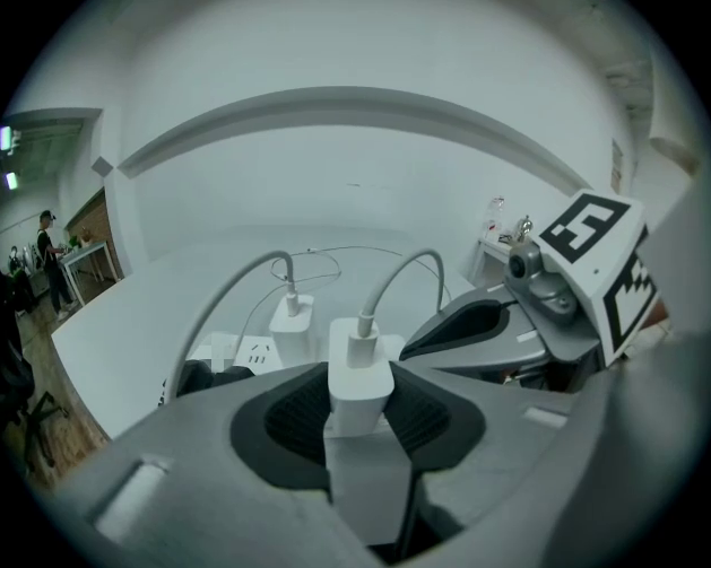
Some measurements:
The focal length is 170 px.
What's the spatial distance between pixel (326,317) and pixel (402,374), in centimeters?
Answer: About 18.7cm, straight-line.
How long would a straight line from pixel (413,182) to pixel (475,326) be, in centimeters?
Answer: The distance is about 99.6cm.
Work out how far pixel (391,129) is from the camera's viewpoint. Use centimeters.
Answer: Somewhere near 74.1cm.
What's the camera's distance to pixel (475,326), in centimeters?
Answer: About 13.4cm from the camera.
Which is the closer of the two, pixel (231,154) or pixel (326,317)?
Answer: Should be pixel (326,317).
